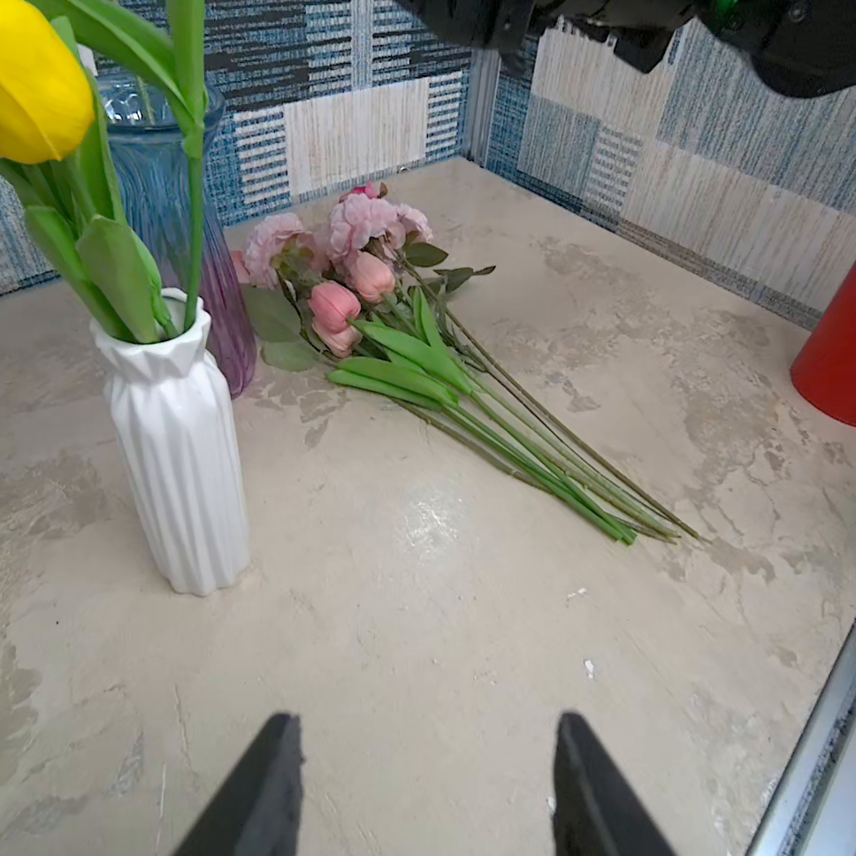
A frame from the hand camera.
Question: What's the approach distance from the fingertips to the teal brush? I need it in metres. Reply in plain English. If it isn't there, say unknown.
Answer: unknown

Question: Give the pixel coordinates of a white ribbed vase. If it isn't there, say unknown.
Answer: (174, 443)

